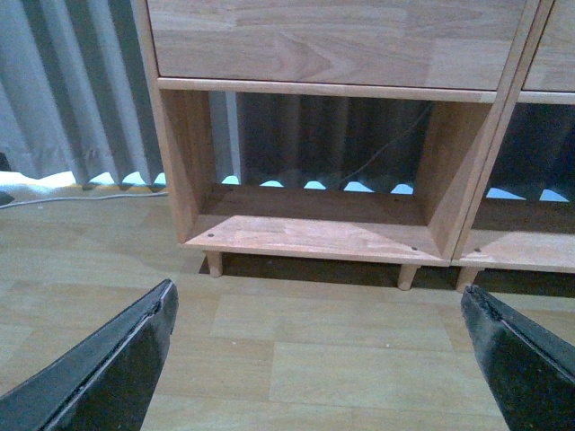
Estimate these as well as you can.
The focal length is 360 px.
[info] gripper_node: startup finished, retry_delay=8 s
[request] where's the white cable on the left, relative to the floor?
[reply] the white cable is lying on the floor.
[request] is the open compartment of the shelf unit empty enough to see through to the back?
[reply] yes, it is
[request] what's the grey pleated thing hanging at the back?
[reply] a curtain
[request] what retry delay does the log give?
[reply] the log gives a retry delay of 8 s.
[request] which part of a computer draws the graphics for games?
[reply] the graphics card, or gpu
[request] what depth is the wooden floor at (x=315, y=359) at
Measure in centimeters.
[reply] 70.1cm
